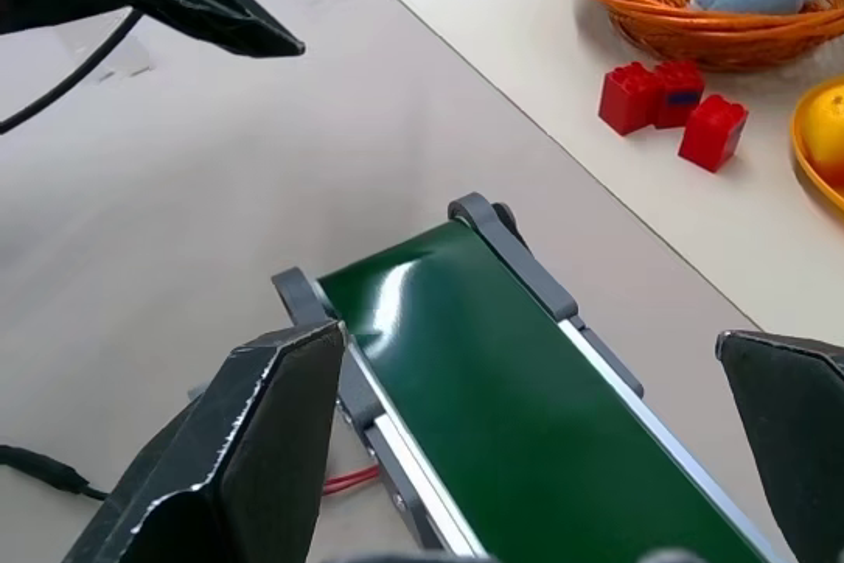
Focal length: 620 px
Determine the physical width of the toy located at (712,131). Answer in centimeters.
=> 3.8cm.
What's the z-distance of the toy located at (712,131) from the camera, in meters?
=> 0.412m.
